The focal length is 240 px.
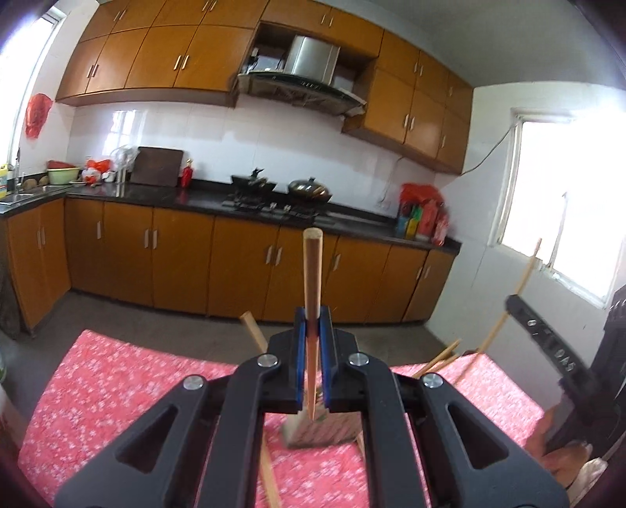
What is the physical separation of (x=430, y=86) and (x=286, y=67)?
3.938ft

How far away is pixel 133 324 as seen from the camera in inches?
46.01

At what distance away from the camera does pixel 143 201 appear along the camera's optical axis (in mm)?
1111

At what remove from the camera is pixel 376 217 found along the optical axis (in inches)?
85.40

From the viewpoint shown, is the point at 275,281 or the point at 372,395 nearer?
the point at 372,395

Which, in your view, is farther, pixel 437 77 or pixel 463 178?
pixel 463 178

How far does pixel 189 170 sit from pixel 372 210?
63.21 inches

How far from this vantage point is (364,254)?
1.608 m

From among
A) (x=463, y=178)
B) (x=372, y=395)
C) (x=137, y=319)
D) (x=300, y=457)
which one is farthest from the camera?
(x=463, y=178)

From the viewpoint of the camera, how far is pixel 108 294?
120.6 centimetres

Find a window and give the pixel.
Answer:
(567,204)

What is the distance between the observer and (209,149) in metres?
1.608

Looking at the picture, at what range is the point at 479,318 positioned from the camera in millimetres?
1553

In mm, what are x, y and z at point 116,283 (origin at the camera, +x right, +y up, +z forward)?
(-1305, -189, 1203)

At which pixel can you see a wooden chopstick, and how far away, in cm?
(312, 274), 9.6 cm

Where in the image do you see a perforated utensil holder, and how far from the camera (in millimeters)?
[321, 431], 292 millimeters

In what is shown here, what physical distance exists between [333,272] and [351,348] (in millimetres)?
1513

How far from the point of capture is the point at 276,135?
5.608 feet

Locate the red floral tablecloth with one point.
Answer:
[117,375]

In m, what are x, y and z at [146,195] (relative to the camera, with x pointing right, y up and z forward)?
(-1.017, 0.365, 1.194)

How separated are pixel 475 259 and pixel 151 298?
246.3 centimetres
